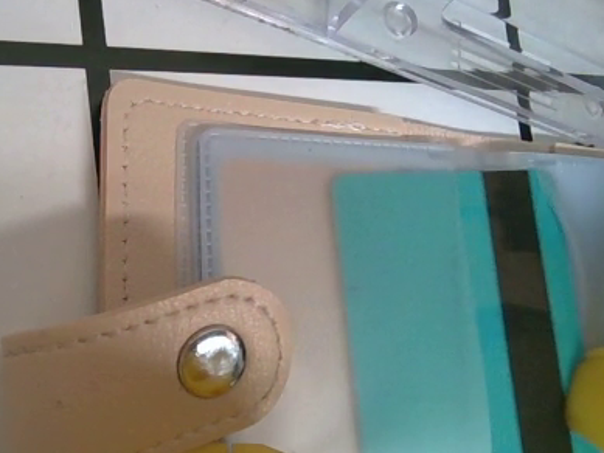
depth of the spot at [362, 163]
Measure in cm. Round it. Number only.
12
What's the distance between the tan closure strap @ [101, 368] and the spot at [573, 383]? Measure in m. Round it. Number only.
0.10
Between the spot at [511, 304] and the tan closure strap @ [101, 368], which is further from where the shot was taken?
spot at [511, 304]
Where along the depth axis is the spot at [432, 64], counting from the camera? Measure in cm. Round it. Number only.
14
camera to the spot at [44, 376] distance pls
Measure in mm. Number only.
71
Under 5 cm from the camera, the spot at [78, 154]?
No.
